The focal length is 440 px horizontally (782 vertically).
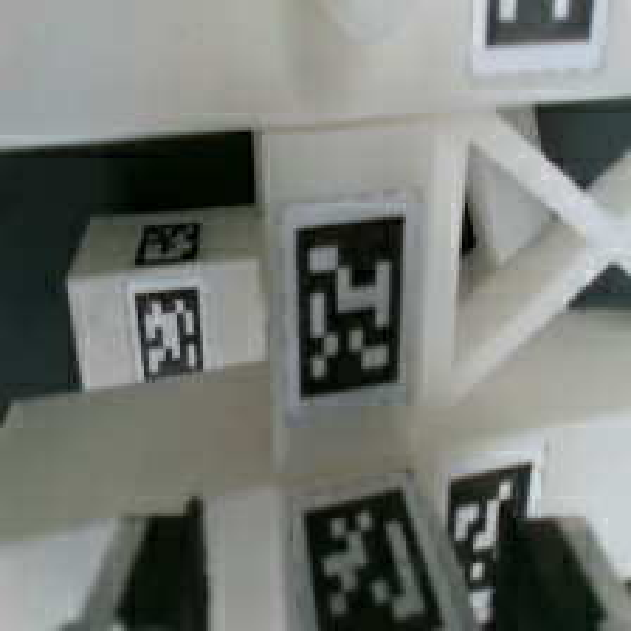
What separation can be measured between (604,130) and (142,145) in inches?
7.40

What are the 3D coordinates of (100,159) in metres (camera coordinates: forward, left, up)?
(0.172, 0.085, 0.033)

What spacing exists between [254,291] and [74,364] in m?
0.103

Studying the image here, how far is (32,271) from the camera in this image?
18.0 centimetres

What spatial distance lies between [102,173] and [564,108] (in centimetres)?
18.6

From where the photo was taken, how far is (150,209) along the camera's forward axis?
179mm

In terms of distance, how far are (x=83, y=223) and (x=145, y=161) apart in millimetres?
29

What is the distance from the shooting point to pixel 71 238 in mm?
179

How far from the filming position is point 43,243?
0.585ft

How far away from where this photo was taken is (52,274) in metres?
0.182

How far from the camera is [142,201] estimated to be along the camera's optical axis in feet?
0.584

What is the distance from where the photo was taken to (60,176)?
0.172 meters

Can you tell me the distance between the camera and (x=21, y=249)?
0.178 meters

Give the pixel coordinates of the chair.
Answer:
(353,297)

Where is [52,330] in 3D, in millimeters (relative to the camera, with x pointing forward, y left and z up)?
(187, 112, -5)
